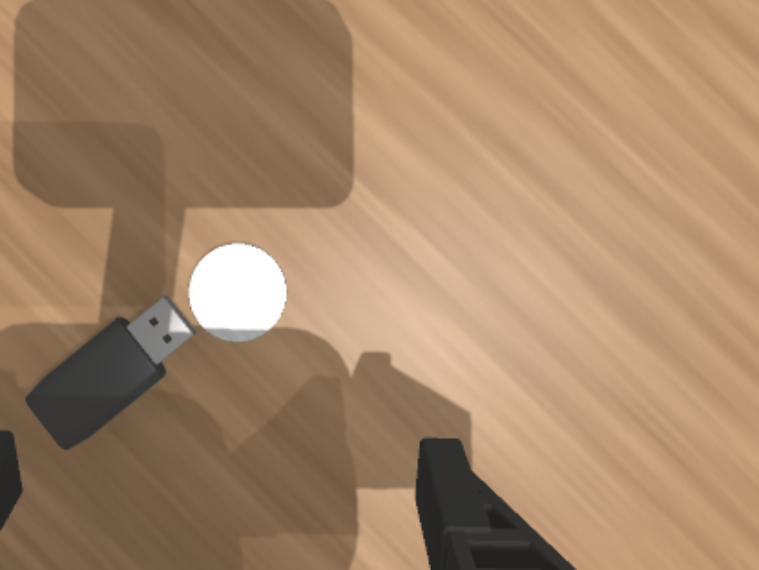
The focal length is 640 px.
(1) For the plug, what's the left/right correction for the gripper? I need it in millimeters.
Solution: Left 32 millimeters.
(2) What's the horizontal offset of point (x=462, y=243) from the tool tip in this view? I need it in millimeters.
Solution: Right 56 millimeters.
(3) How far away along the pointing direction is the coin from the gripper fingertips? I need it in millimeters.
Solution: 52 millimeters.
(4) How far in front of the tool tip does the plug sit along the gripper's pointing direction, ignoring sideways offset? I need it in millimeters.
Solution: 40 millimeters.
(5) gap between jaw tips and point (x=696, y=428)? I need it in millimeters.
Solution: 122 millimeters.
